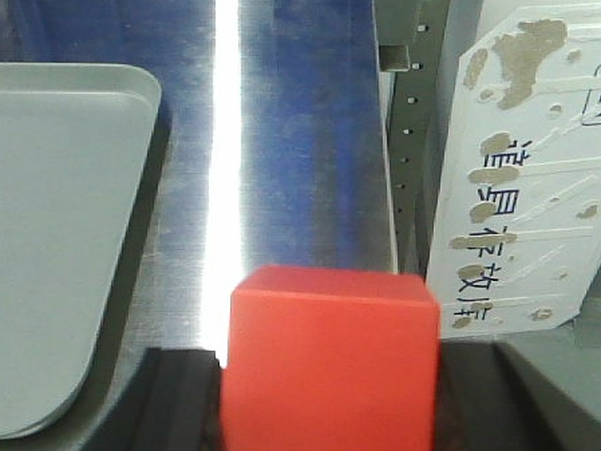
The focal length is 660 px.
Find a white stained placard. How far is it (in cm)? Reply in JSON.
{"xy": [568, 93], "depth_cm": 85.9}
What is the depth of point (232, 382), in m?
0.10
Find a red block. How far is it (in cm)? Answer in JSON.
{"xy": [329, 379], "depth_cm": 10.4}
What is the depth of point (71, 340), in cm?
31.0
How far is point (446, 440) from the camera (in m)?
0.10
